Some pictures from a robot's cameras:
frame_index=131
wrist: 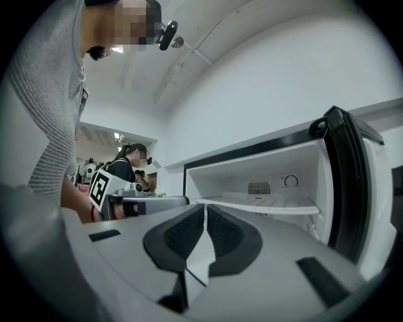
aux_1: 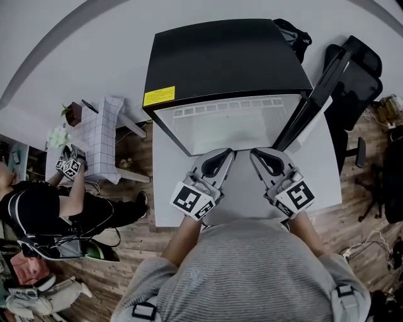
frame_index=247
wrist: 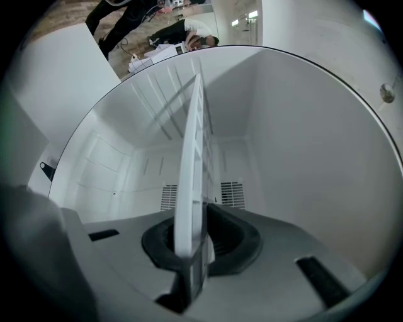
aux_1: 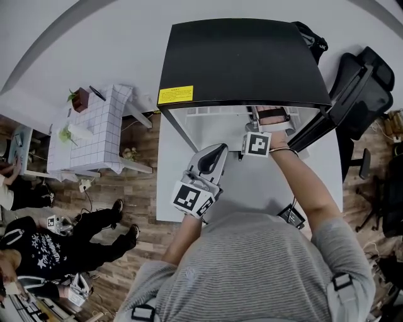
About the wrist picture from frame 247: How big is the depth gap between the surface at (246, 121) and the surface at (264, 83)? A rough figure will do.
about 99 mm
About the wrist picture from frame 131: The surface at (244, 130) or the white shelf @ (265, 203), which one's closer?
the white shelf @ (265, 203)
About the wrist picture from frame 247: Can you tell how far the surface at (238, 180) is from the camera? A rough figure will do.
about 211 mm
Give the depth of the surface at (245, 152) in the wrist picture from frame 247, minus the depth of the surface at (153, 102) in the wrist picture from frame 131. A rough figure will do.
-1994 mm
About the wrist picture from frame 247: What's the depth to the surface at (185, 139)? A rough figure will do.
about 82 mm
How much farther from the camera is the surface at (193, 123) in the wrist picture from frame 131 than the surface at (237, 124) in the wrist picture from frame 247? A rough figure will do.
1208 mm
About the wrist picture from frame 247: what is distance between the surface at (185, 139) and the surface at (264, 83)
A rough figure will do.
about 159 mm
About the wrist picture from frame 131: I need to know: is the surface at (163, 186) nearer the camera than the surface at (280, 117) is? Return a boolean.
false
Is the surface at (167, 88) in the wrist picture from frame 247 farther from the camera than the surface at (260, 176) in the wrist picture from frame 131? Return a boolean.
false
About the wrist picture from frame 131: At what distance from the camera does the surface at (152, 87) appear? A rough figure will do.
about 1897 mm
